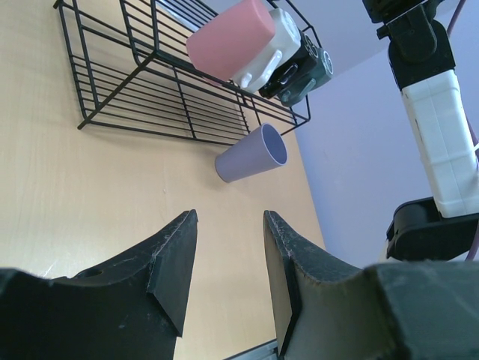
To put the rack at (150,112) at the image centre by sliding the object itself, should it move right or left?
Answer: Right
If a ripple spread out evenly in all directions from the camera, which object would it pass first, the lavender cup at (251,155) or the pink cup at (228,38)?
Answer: The pink cup
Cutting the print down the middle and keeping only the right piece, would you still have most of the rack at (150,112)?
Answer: No
